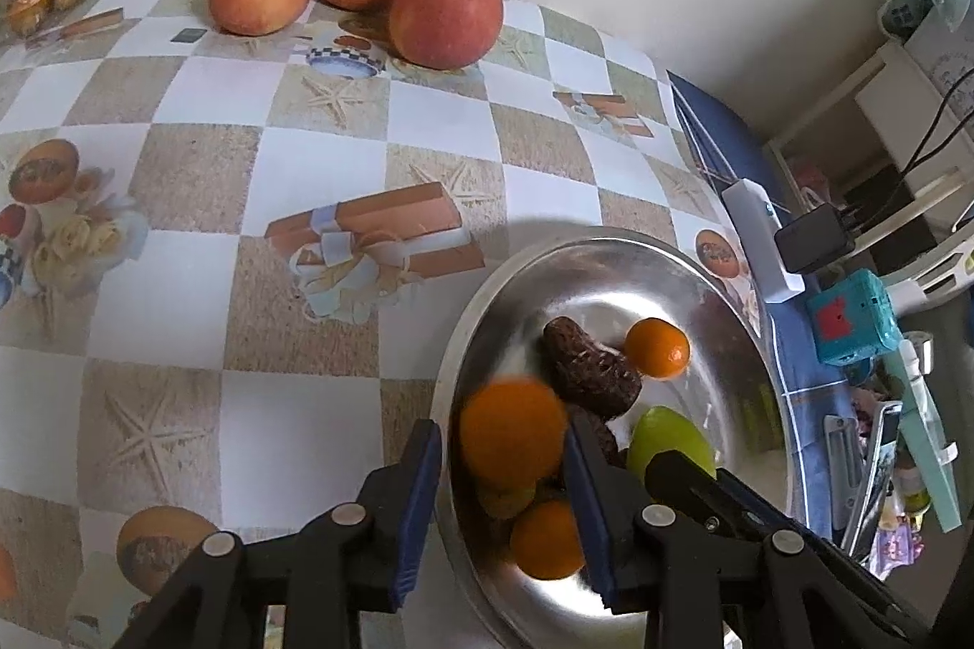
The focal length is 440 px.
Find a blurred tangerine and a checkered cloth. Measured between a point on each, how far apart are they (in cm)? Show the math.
Blurred tangerine: pixel (512, 432), depth ≈ 14.5 cm
Checkered cloth: pixel (204, 213), depth ≈ 16.4 cm
Offset in the image plane ≈ 16.2 cm
Depth offset = 16.4 - 14.5 = 1.9 cm
Straight-line distance = sqrt(offset in the image plane^2 + depth offset^2) = sqrt(16.2^2 + 1.9^2) = 16.3 cm
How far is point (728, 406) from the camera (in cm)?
25.5
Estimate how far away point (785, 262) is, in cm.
32.4
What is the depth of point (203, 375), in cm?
14.5
